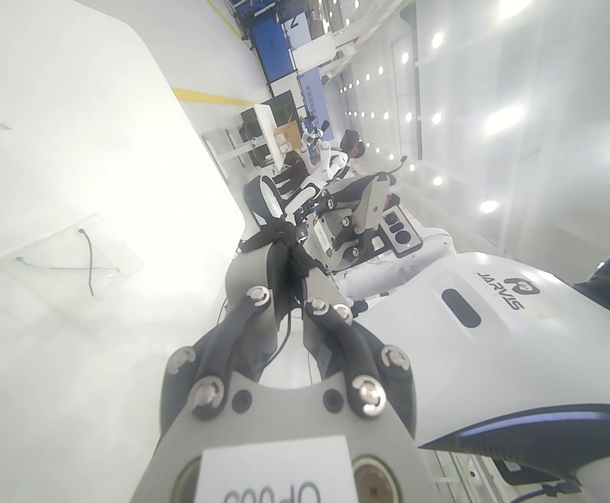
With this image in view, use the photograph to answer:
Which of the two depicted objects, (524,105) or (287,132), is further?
(524,105)

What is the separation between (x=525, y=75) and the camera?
10.015ft

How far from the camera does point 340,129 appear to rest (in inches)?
258.39

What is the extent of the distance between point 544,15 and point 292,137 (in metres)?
3.714

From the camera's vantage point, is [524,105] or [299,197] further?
[524,105]

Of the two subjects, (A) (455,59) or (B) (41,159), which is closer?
(B) (41,159)

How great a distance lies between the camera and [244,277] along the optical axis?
0.367 feet

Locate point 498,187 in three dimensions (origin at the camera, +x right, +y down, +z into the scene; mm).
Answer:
(3687, -1123, 3825)

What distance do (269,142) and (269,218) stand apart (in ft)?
2.657

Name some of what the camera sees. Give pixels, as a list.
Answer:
- clear flat sheet (115, 248)

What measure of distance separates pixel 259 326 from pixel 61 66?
53.9 cm

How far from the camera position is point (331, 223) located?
0.753ft

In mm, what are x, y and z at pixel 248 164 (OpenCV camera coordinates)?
(-596, -1131, 2814)

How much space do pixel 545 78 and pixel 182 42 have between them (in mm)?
4585

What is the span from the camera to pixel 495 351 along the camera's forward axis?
0.862ft

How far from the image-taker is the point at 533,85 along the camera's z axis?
118.22 inches

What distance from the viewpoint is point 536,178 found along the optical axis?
10.758ft

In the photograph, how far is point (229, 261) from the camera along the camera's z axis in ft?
2.121
